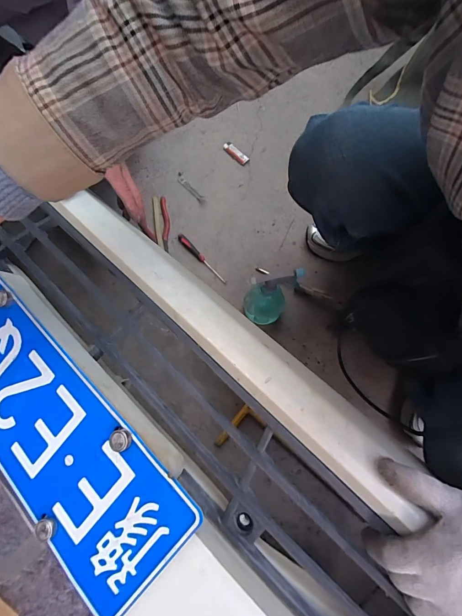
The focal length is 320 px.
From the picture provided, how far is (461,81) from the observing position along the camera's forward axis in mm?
162

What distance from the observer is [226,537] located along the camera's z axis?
316 mm

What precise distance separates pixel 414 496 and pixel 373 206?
1.030 feet

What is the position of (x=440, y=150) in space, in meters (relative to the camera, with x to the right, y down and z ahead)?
(0.138, -0.104, 0.215)

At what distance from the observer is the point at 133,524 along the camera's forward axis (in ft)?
0.98

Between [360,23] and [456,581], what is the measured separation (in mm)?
381

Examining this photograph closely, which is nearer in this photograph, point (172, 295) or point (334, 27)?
point (334, 27)

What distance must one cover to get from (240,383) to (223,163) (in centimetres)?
69.9

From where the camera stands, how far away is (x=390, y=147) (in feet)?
1.20

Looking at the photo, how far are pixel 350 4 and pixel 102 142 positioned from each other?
175mm

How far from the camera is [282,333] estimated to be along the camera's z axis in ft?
2.35

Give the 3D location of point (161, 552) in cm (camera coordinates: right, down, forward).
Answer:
(-6.1, 21.6, 28.7)

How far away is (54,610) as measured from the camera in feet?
1.82

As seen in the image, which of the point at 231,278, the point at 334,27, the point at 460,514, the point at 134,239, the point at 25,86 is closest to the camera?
the point at 334,27

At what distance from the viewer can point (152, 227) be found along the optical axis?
31.20 inches

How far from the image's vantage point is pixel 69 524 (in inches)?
12.40

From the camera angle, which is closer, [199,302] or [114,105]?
[114,105]

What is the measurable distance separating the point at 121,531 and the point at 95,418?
4.14 inches

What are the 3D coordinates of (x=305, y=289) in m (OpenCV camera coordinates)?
(0.171, -0.043, 0.750)

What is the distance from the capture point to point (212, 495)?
0.34 m

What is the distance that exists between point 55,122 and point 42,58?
3.7 centimetres

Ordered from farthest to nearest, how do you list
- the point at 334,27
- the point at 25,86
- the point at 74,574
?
the point at 74,574 → the point at 25,86 → the point at 334,27

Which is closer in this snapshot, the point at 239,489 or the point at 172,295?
the point at 239,489
